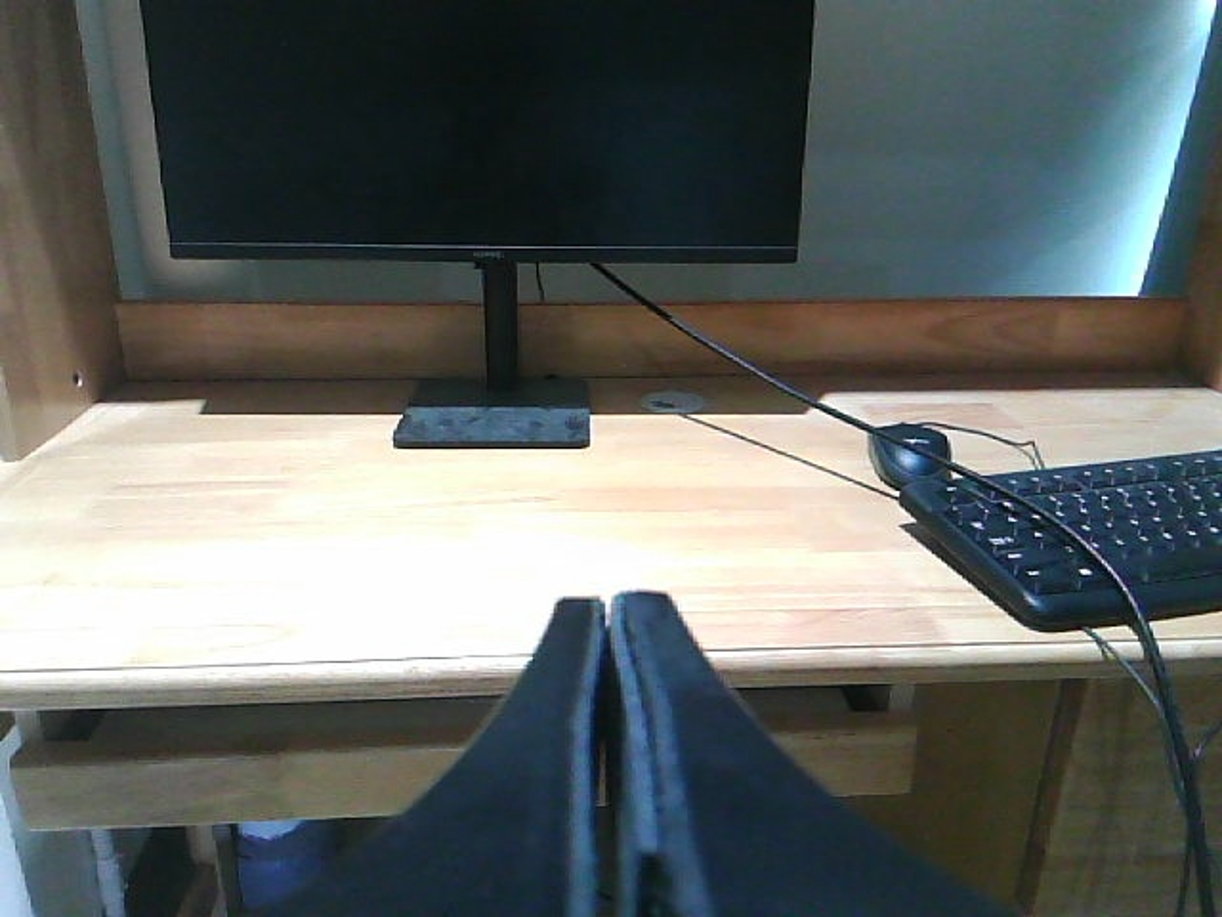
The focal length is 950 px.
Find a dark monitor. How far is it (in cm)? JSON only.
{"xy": [478, 125], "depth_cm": 78.0}
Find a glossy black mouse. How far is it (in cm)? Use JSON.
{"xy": [907, 459], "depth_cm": 75.2}
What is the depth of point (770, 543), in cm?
66.3
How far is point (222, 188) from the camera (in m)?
0.784
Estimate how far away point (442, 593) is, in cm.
59.4
